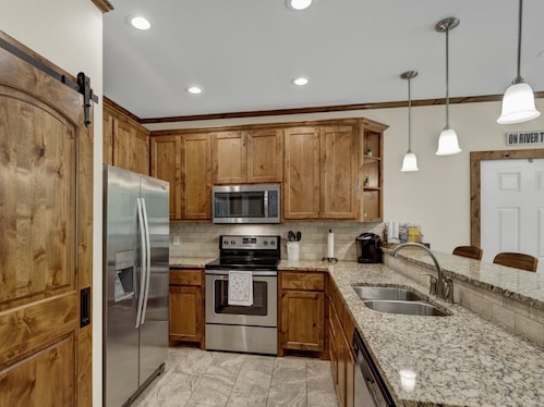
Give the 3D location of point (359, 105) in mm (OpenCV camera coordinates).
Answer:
(1002, -1146, 3645)

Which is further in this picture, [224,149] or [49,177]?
[224,149]

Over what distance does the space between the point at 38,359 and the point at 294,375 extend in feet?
6.72

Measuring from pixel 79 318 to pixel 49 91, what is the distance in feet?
3.82

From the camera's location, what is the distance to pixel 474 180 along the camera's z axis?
3.55 metres

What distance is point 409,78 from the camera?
3.00m

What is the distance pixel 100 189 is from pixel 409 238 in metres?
3.17

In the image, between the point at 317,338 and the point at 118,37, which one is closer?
the point at 118,37

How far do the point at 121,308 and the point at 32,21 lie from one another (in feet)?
5.56

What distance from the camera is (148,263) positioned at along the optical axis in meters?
2.24

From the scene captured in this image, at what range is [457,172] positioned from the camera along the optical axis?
3.59 metres

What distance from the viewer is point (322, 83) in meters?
3.04

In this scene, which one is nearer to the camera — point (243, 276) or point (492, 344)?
point (492, 344)

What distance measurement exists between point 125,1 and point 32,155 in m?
1.14

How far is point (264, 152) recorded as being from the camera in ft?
11.6

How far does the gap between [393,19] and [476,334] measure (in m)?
1.92

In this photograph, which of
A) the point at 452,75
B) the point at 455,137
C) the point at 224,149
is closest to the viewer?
the point at 455,137

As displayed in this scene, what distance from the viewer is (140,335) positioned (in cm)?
223

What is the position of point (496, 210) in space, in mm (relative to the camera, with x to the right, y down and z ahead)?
(2467, 86, 3544)

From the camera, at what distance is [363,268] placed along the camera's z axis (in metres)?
3.03

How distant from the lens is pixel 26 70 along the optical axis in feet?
4.05

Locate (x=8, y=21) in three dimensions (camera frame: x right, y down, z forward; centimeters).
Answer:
(-109, -75, 118)

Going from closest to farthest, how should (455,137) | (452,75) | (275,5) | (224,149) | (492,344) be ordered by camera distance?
(492,344)
(275,5)
(455,137)
(452,75)
(224,149)
